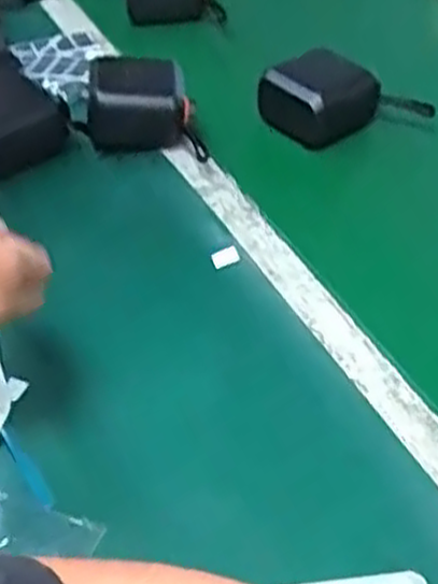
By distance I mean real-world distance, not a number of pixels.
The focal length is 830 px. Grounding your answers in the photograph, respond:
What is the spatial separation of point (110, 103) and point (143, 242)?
0.155m

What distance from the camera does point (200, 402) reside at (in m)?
0.653

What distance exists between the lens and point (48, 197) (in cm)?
76.4

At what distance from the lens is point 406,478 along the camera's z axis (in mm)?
563

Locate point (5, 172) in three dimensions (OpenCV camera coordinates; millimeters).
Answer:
(-198, -109, 793)

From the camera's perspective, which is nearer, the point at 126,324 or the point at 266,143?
the point at 126,324

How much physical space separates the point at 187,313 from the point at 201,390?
6.8cm

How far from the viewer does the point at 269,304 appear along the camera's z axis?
2.262 ft

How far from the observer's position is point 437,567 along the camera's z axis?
527mm

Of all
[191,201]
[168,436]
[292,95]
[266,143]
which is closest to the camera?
[168,436]

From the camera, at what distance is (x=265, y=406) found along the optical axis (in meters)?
0.645

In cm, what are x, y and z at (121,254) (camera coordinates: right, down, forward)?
(-8.2, -3.0, 70.5)

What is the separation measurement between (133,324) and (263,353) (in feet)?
0.355

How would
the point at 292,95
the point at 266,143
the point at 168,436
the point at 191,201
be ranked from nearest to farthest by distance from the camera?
the point at 168,436 → the point at 191,201 → the point at 292,95 → the point at 266,143

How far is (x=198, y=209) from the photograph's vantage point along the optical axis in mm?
741

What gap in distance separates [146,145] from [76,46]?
0.756ft

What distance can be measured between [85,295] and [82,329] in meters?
0.030

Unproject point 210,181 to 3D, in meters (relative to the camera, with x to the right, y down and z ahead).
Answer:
(-0.008, -0.100, 0.789)

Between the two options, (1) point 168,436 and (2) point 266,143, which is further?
(2) point 266,143

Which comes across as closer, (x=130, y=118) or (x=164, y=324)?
(x=164, y=324)

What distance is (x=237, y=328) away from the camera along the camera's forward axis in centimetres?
68.4

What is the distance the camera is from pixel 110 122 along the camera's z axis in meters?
0.805

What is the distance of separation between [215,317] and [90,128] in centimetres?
24.2
